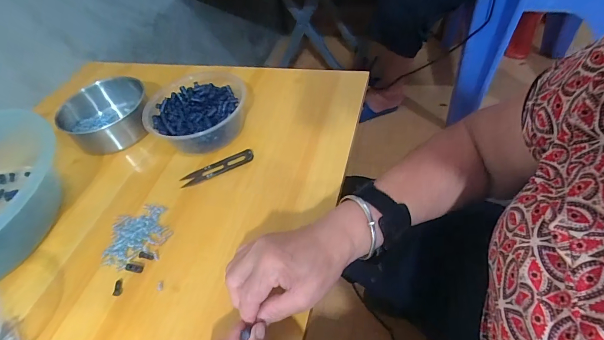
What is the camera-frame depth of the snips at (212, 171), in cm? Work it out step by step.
Opposite edges: (182, 185), (253, 155)
Real span across the line of sight ≈ 10.4 cm
Span in the image = √((253 − 182)² + (185 − 155)²) = 77 px
Focal length ≈ 340 px
Distance from the camera = focal length × real span / span in the image = 340 × 10.4 / 77 = 45.9 cm
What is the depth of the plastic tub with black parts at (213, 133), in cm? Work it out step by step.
Opposite edges: (142, 112), (245, 112)
Real span across the line of sight ≈ 14.8 cm
Span in the image = 245 − 142 = 103 px
Distance from the camera = focal length × real span / span in the image = 340 × 14.8 / 103 = 48.9 cm
